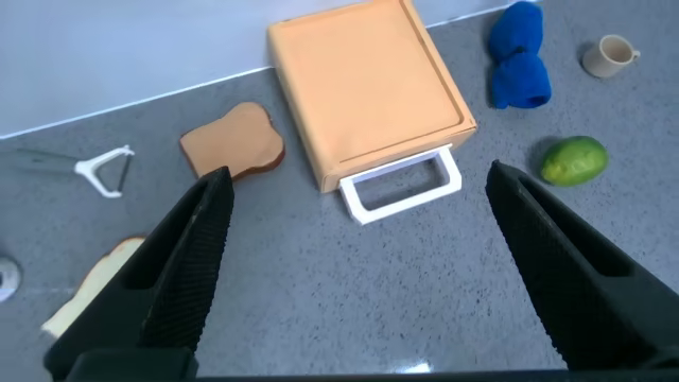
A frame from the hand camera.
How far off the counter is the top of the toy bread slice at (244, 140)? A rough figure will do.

It reaches 23 millimeters.

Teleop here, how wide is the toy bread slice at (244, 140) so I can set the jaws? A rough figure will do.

Just about 110 millimeters.

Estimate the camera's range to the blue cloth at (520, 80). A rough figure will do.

Maybe 474 millimeters.

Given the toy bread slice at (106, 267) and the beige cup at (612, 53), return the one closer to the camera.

It looks like the toy bread slice is nearer.

